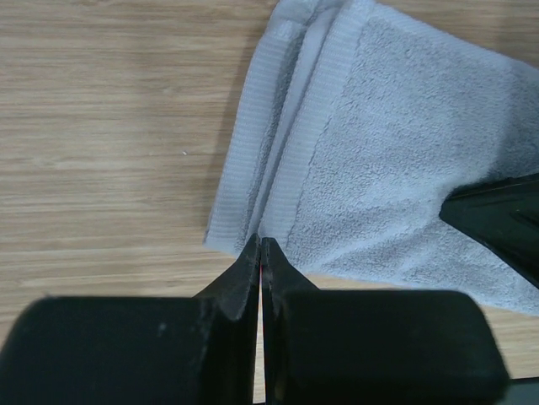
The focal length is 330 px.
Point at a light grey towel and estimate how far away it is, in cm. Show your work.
Pixel: (371, 113)
Opposite edges: (371, 280), (419, 22)
Apparent span = sqrt((419 - 371)**2 + (280 - 22)**2) = 262 px
Physical span ~ 12.8 cm
Depth = focal length * physical span / apparent span = 330 * 12.8 / 262 = 16.1 cm
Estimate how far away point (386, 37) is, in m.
0.145
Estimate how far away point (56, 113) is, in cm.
14.8
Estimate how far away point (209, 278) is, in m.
0.194
